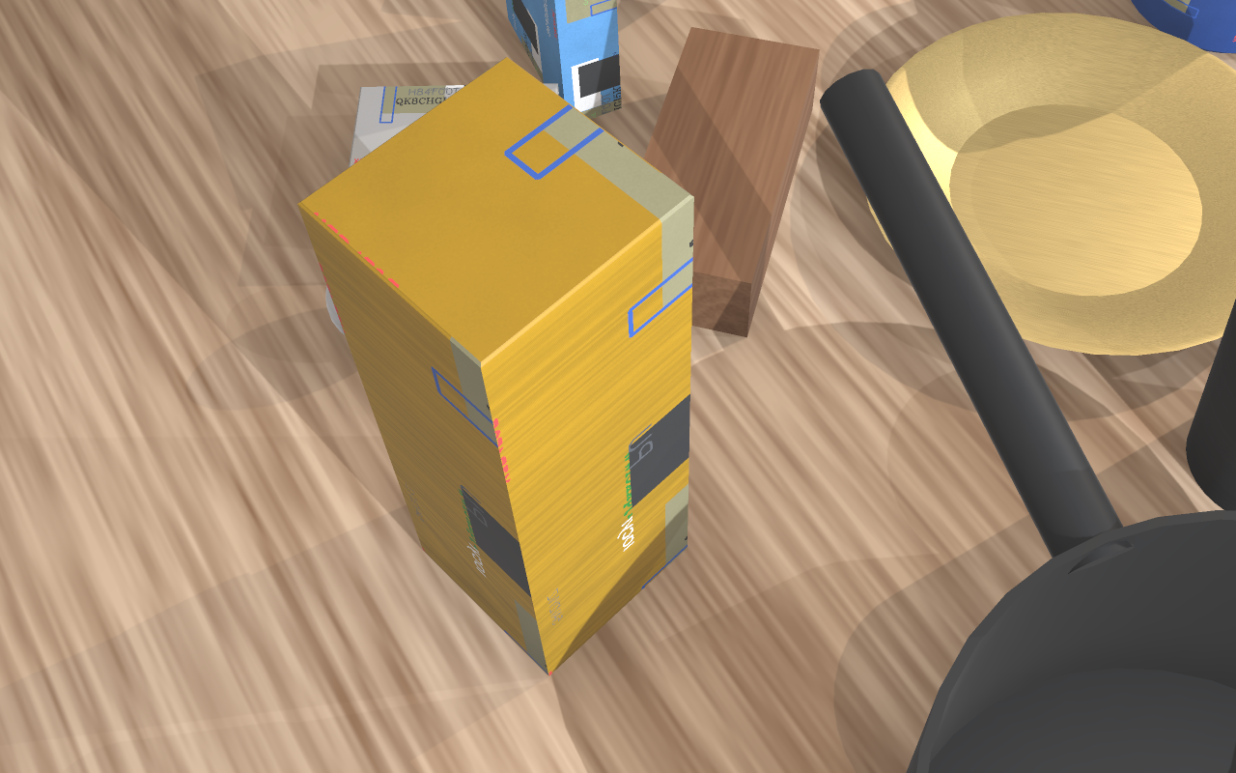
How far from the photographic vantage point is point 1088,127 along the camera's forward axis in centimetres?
61.5

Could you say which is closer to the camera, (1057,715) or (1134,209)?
(1057,715)

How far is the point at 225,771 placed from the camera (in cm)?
47.8

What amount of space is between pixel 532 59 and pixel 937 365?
243 mm

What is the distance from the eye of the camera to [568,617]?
1.534 feet

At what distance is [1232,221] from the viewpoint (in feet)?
1.898

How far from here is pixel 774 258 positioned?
0.587 meters

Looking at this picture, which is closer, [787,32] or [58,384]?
[58,384]

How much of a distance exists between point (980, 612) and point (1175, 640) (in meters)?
0.068

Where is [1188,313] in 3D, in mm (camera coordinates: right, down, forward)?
(228, -29, 548)

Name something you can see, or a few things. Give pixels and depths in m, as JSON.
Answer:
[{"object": "plate", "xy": [1085, 175], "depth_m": 0.601}, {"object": "block", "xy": [734, 160], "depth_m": 0.568}]

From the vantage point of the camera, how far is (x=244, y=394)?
0.560m

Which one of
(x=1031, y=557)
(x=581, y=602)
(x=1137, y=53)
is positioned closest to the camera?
(x=581, y=602)

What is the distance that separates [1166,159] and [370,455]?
1.208ft

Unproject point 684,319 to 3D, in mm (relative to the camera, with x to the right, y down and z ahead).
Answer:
(19, -19, 384)

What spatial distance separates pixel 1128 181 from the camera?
598 millimetres

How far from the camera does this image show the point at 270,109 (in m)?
0.644

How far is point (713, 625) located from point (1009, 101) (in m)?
0.287
